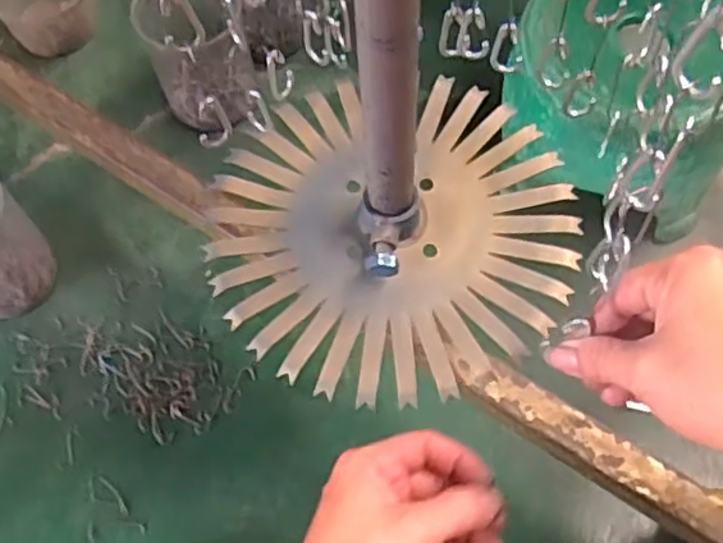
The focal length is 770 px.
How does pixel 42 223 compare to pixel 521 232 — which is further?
pixel 42 223

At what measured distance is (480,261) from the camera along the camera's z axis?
0.433 m

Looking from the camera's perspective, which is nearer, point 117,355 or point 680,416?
point 680,416

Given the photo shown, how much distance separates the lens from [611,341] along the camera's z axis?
335mm

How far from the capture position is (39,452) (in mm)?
689

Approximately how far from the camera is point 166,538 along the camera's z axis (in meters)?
0.659

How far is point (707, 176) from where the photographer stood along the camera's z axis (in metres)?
0.696

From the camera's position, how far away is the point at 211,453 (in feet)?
2.256

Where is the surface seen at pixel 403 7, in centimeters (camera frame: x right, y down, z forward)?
(1.5, -9.6, 27.9)

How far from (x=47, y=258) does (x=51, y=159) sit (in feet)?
0.428

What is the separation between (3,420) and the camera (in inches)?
27.70

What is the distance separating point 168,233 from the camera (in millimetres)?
784

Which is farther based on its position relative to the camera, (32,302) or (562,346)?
(32,302)

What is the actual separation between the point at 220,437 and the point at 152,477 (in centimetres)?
6.7

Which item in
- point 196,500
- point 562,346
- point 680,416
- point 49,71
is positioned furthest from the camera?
point 49,71

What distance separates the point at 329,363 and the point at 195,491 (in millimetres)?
324

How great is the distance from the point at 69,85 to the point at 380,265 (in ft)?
1.986

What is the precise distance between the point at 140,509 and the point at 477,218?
1.372ft

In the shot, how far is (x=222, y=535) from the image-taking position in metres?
0.657

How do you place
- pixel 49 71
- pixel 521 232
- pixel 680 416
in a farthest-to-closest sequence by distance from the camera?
pixel 49 71, pixel 521 232, pixel 680 416

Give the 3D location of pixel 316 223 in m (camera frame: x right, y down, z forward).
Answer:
(-0.026, -0.028, 0.445)

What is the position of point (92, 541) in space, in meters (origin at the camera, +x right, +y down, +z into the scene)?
(-0.229, 0.229, 0.655)

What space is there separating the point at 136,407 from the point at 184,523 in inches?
4.43
